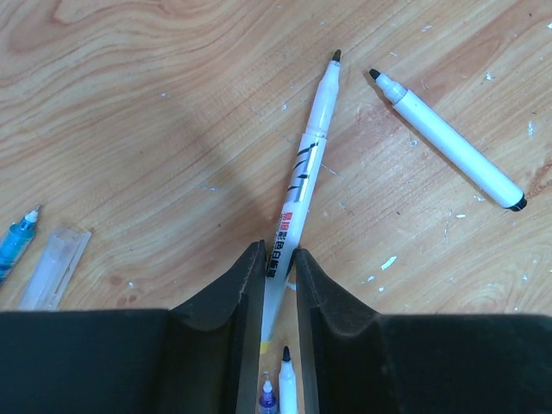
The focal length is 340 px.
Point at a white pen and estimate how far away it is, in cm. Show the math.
Location: (492, 180)
Opposite edges: (369, 70), (522, 208)
Size in the image = sqrt((522 - 369)^2 + (208 - 70)^2) = 206 px
Physical size ≈ 8.6 cm
Depth = focal length * physical size / size in the image = 340 * 8.6 / 206 = 14.2 cm
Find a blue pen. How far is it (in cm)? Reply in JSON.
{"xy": [15, 241], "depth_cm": 14.1}
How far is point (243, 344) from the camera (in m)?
0.075
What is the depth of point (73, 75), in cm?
13.4
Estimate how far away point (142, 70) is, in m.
0.134
